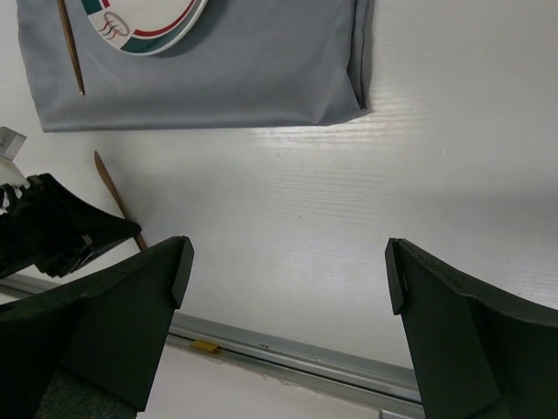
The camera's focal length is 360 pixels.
(1) For the fingertips, which is closer: the plate located at (141, 17) or the grey cloth located at (271, 55)?
Solution: The grey cloth
